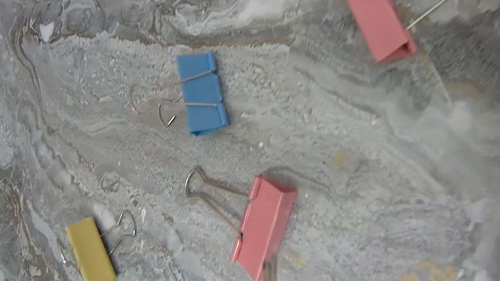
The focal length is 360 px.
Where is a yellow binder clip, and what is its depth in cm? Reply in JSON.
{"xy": [83, 233], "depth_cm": 26.9}
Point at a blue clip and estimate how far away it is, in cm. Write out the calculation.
Pixel: (197, 67)
Opposite edges: (194, 54), (209, 131)
Span in pixels = sqrt((209 - 194)^2 + (131 - 54)^2) = 78 px
Real span ≈ 5.0 cm
Distance from the camera = focal length * real span / span in pixels = 360 * 5.0 / 78 = 23.1 cm
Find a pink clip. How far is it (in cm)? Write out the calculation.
Pixel: (267, 211)
Opposite edges: (247, 271), (276, 184)
Span in pixels = sqrt((276 - 247)^2 + (271 - 184)^2) = 92 px
Real span ≈ 5.1 cm
Distance from the camera = focal length * real span / span in pixels = 360 * 5.1 / 92 = 20.0 cm
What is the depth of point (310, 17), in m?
0.221
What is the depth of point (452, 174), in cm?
17.9
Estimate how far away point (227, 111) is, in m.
0.241
